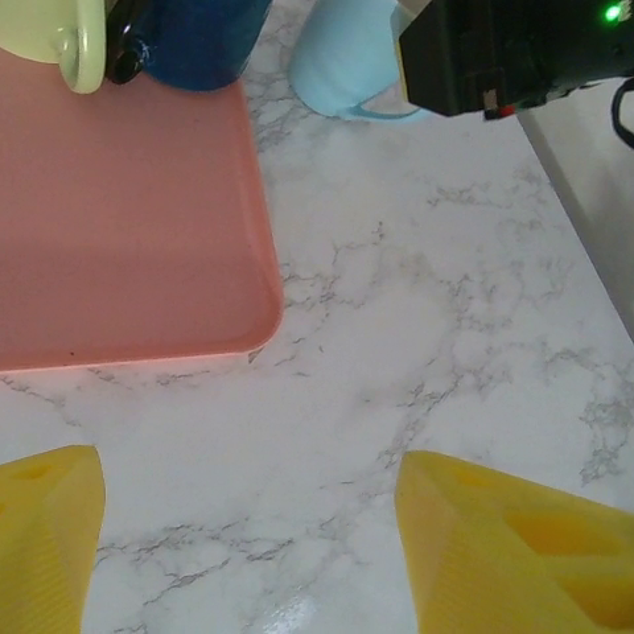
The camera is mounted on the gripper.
Which way along the image's horizontal axis does the navy mug near [193, 45] need to go to meet the yellow mug near [53, 32]? Pick left or right.
A: left
B: right
Answer: A
Up or down: which image direction moves the gripper away from the yellow mug near [53, 32]?
A: up
B: down
Answer: B
Down or up in the image: which way moves the gripper toward the navy mug near [193, 45]?
A: down
B: up
Answer: B
